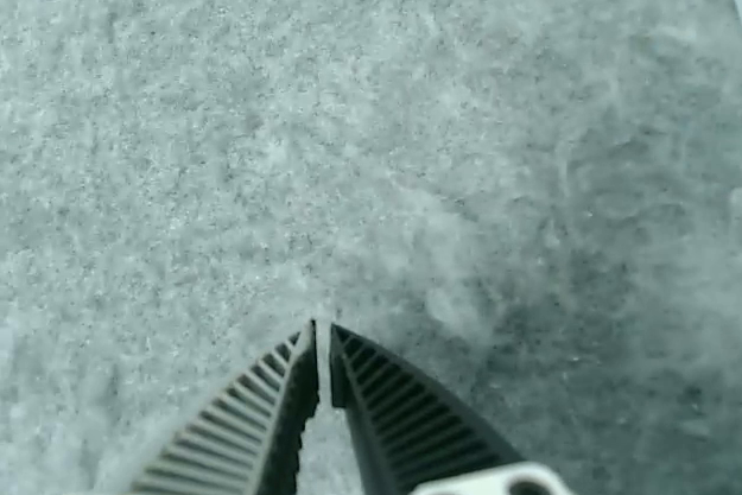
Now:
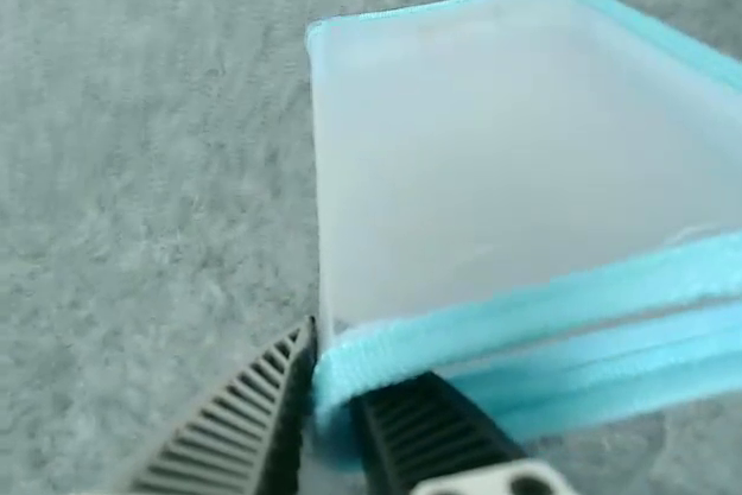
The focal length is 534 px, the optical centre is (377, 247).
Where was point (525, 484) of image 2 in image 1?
on the gripper
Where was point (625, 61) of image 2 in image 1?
out of view
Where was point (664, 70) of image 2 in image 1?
out of view
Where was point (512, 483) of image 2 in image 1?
on the gripper
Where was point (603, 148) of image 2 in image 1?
out of view
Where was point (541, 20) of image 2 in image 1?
out of view
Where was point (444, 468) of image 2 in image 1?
on the gripper
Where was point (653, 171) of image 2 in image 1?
out of view
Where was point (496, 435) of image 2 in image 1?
on the gripper
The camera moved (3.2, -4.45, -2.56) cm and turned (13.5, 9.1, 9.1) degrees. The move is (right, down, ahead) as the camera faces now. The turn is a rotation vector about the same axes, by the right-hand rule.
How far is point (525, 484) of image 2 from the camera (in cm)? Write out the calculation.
Match in image 1: it moves with the camera, so can't triangulate
Depth ≈ 7.6 cm
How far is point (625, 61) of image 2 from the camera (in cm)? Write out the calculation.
Match in image 1: out of view, so can't triangulate
Depth ≈ 21.4 cm
